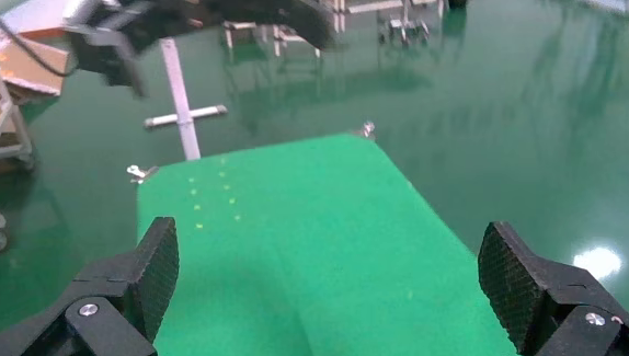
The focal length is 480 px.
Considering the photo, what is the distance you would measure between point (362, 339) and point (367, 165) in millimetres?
538

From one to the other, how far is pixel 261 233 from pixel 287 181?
205mm

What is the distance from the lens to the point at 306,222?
105.9 cm

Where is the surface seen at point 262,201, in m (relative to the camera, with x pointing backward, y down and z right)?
(-1.150, 0.056, -0.126)

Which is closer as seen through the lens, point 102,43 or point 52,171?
point 102,43

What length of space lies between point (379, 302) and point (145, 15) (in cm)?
65.9

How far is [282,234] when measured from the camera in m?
1.034

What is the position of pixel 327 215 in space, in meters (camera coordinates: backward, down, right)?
(-1.075, 0.085, 0.027)

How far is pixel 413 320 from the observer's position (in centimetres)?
80.0

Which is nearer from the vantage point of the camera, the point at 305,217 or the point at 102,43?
the point at 102,43

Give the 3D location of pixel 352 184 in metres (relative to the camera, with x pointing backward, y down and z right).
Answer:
(-1.164, 0.017, 0.090)

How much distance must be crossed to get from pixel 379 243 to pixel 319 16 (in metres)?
0.709

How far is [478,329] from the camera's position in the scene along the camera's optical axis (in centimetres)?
77.0

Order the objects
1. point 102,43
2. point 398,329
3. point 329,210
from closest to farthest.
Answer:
point 102,43, point 398,329, point 329,210

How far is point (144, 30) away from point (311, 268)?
68.2 cm

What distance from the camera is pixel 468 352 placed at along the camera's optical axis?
0.735 metres

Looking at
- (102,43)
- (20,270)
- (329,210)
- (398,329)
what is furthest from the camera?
(20,270)

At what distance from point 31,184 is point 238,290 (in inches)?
104.85

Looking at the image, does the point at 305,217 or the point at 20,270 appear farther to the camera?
the point at 20,270

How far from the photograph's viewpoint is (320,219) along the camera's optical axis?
3.488ft

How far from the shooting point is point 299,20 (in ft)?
1.078

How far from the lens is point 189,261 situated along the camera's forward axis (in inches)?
39.15

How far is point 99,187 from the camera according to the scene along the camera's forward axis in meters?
2.856
